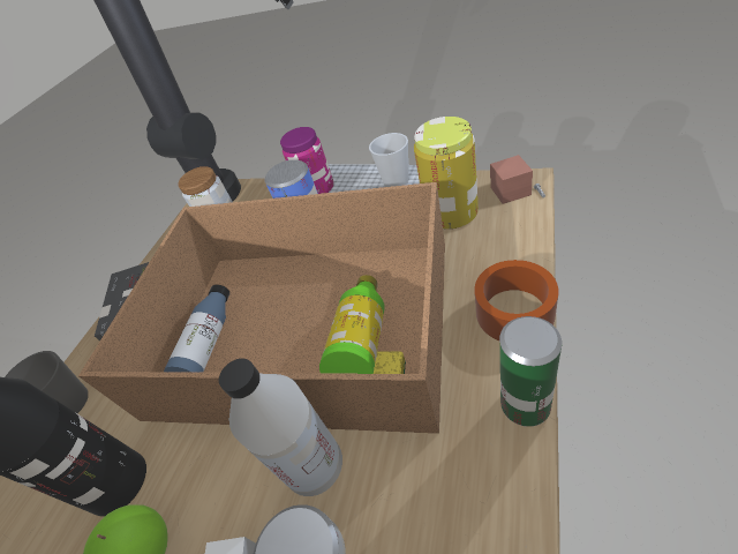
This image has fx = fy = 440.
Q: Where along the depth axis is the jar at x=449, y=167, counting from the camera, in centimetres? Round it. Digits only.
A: 62
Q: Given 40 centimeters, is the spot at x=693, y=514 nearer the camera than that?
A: No
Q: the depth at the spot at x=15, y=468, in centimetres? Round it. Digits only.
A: 41
